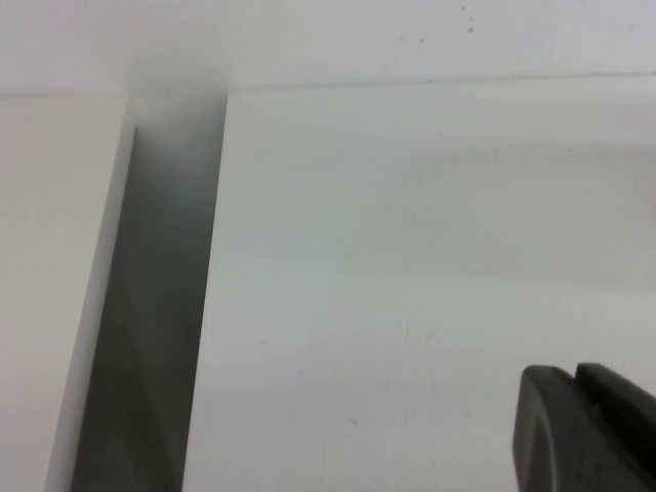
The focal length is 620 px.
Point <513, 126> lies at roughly 529 mm from the camera.
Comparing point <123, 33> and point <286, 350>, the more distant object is point <123, 33>.
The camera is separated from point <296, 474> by 287 mm.
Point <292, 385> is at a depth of 325 mm.
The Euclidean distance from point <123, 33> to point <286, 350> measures 351 mm.
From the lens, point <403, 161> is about 489 mm away.
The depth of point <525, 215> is 431 mm.
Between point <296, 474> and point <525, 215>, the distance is 246 mm.
